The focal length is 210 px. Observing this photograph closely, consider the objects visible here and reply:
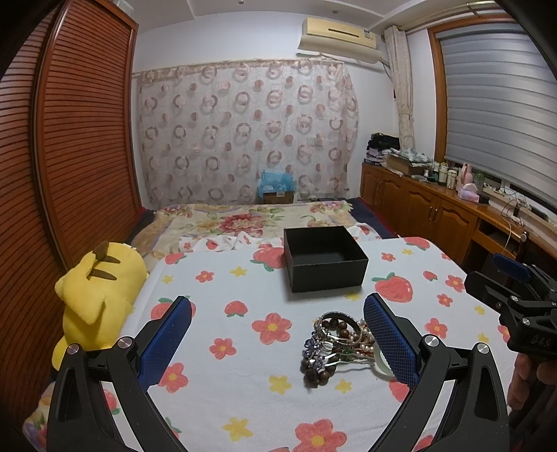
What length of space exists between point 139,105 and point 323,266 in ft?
7.876

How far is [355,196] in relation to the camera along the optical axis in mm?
2385

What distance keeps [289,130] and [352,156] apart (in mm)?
771

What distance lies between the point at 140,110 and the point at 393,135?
280.8 centimetres

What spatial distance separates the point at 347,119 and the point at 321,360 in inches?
91.91

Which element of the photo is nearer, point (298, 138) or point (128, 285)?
point (128, 285)

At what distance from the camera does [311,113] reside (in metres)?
1.909

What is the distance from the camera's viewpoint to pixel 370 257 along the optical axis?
431 millimetres

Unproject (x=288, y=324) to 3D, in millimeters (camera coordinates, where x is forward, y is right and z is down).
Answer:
(289, 14, 126)

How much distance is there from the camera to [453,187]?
1.280 m

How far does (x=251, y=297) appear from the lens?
339mm

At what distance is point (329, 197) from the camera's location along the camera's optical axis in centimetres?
229.2

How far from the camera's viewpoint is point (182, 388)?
189 millimetres

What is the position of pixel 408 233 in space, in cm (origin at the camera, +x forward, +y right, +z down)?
(158.9, 111.6, -2.3)

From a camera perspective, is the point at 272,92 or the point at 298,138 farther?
the point at 298,138

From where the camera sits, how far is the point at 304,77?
5.642 ft

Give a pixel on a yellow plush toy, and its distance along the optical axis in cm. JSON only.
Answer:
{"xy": [101, 295], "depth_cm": 39.9}

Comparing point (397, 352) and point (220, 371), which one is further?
point (220, 371)
